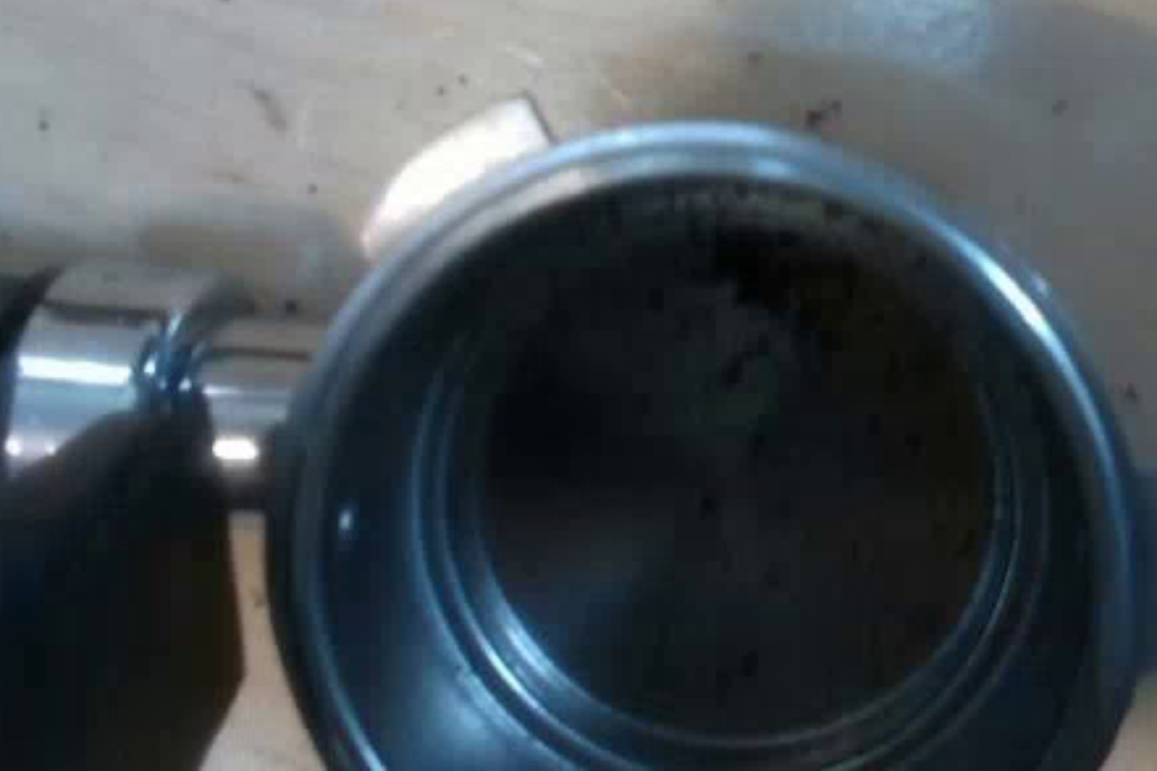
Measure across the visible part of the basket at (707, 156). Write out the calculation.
Physical span ≈ 5.6 cm
Edge pixels: (274, 447), (1129, 447)
Span in pixels = 1129 − 274 = 855 px
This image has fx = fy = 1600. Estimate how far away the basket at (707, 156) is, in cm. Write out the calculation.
Depth = focal length × physical span ÷ span in pixels = 1600 × 5.6 ÷ 855 = 10.5 cm
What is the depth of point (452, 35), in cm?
14.6
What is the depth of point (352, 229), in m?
0.150
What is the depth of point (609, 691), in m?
0.131
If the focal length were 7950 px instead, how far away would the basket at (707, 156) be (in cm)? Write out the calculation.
Depth = focal length × physical span ÷ span in pixels = 7950 × 5.6 ÷ 855 = 52.1 cm
